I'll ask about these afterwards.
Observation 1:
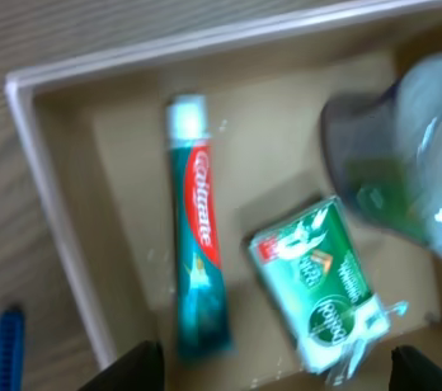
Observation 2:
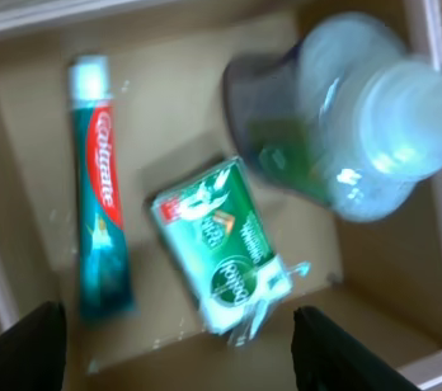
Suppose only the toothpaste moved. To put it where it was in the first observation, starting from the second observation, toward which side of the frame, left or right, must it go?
Right
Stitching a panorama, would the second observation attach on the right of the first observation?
Yes
